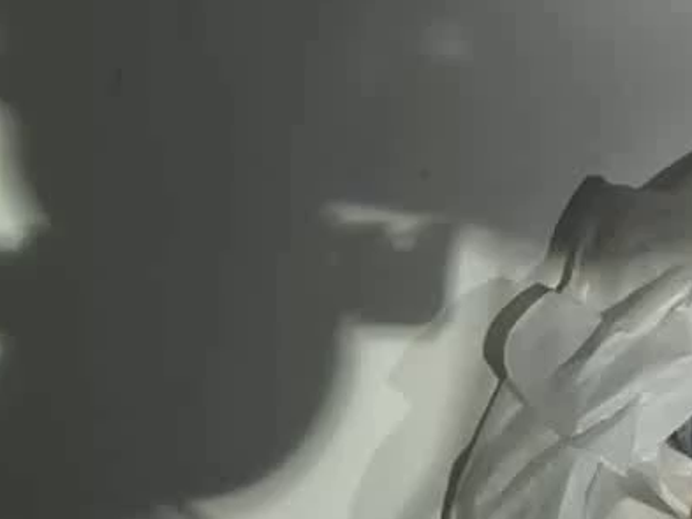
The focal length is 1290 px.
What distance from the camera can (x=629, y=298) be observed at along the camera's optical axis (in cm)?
50.0

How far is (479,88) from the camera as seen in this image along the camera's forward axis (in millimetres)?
488

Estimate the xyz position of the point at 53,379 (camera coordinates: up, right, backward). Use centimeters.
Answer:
(-4.6, -11.2, -48.5)

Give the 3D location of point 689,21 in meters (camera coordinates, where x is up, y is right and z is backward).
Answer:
(0.084, 0.120, -0.499)

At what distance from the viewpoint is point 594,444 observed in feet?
1.548

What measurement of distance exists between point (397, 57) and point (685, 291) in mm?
131

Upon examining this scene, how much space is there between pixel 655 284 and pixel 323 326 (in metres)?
0.121

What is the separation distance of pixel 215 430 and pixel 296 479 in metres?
0.042

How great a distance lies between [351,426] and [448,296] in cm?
6.5

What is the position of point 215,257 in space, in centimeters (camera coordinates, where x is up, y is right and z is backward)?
(0.1, -4.9, -48.5)

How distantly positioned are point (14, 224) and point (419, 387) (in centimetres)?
17.4

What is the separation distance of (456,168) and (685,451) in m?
0.148

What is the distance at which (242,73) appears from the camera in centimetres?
46.5

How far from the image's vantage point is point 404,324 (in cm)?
51.3

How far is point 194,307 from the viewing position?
0.489m

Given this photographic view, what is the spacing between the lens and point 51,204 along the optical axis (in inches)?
18.26

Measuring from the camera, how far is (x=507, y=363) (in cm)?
52.3

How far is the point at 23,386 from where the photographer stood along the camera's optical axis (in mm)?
484
